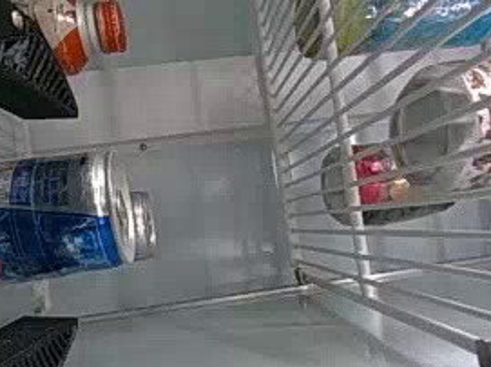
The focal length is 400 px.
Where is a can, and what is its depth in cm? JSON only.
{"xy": [9, 221], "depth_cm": 14.9}
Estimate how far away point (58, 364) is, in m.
0.150
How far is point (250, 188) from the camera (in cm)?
45.9
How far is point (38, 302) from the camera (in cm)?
42.0
